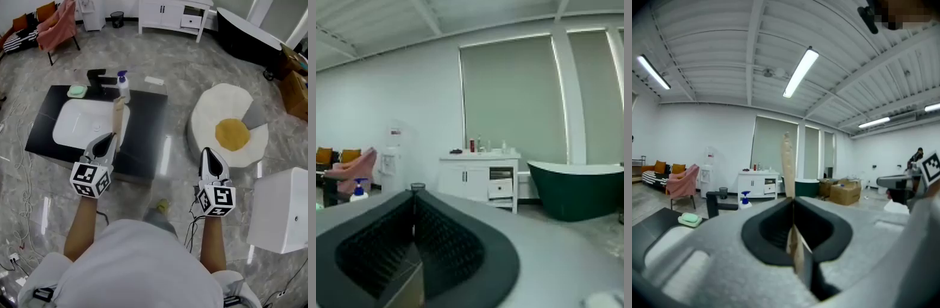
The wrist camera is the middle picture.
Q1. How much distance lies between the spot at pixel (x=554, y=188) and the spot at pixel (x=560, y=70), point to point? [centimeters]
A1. 209.6

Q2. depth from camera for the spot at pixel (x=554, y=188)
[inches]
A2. 102.6

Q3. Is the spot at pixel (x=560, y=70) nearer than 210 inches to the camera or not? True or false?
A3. True

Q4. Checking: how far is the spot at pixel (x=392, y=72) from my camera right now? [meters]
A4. 3.493

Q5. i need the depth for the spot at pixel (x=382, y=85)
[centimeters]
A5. 354.6

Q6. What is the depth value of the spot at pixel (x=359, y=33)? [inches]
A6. 108.2

